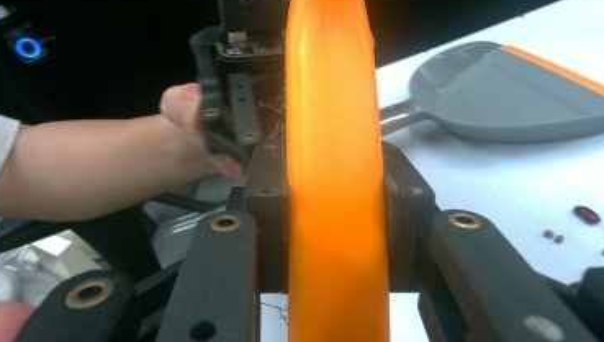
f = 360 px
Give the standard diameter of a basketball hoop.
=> 18 inches (about 46 cm)
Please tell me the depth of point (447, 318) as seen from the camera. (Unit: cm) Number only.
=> 7.1
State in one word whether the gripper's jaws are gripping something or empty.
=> Gripping
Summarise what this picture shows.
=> A dark gripper holds a bright orange bar above a white surface with a grey dustpan and small dark bits on it, while a person's hand holds part of another dark mechanism at the left.
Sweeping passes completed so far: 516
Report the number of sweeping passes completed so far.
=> 516 passes
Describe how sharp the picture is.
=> Slightly soft and blurry
